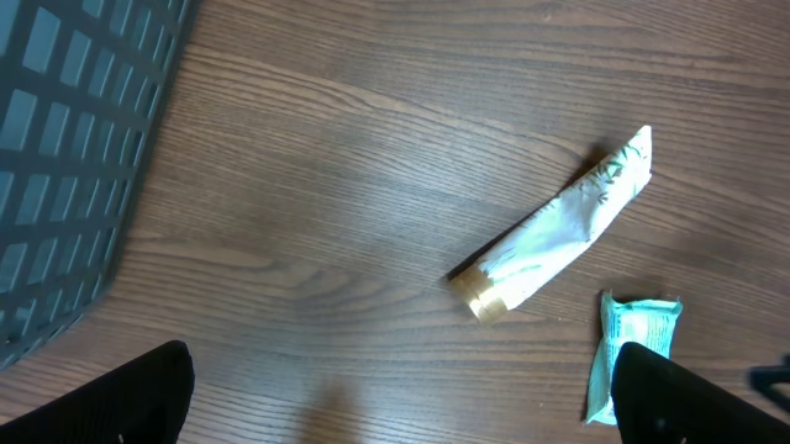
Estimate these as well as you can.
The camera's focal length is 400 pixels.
fingertips → the grey plastic basket at (91, 51)	23.9 cm
